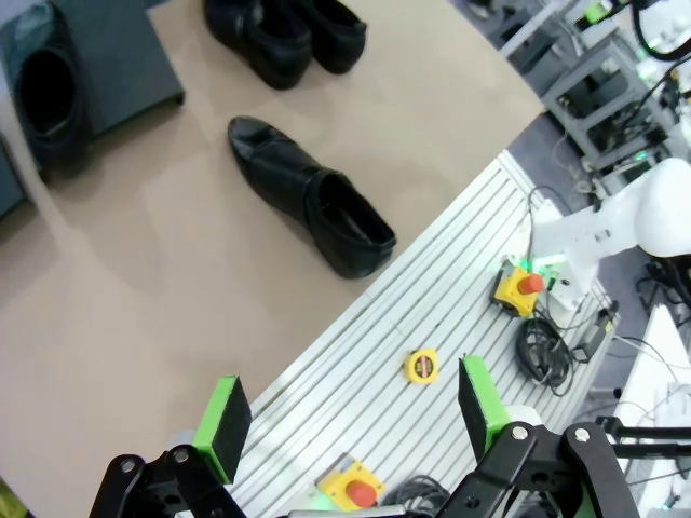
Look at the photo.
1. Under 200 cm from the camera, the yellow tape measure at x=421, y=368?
Yes
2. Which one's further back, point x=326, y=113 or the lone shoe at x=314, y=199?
Point x=326, y=113
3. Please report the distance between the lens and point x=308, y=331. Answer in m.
0.48 m
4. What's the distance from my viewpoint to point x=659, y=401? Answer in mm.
762 mm
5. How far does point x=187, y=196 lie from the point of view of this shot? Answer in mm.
468 mm
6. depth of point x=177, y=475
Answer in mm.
88 mm
